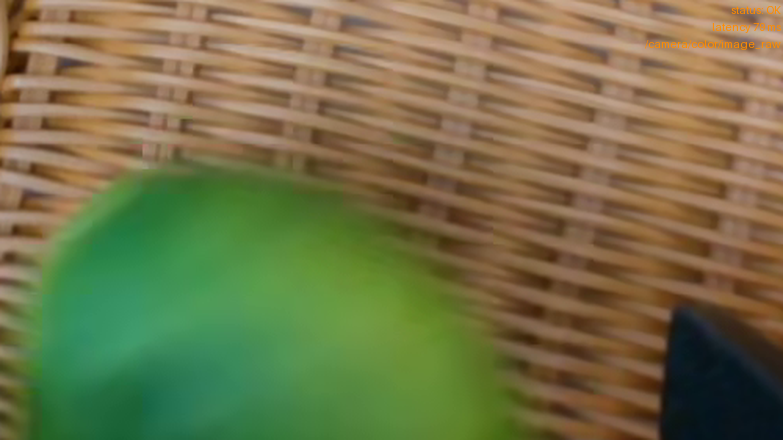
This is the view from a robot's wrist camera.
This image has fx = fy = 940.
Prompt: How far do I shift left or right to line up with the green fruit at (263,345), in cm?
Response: The side offset from the fingertips to the green fruit at (263,345) works out to 0.8 centimetres left.

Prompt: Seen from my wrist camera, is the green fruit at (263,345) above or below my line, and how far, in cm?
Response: On the wrist cam picture, the green fruit at (263,345) is away from where the fingers aim, vertically, by 1.2 centimetres up.

